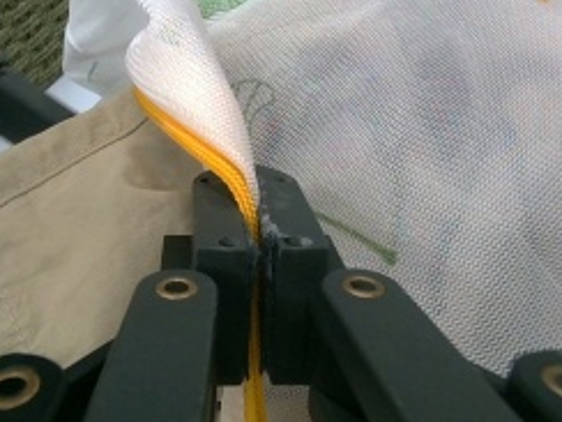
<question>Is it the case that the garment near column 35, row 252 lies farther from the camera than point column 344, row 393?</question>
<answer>Yep.</answer>
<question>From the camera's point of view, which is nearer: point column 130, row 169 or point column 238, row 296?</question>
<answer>point column 238, row 296</answer>
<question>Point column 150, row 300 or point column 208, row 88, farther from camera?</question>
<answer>point column 208, row 88</answer>
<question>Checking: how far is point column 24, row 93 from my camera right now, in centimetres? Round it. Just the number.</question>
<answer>15</answer>
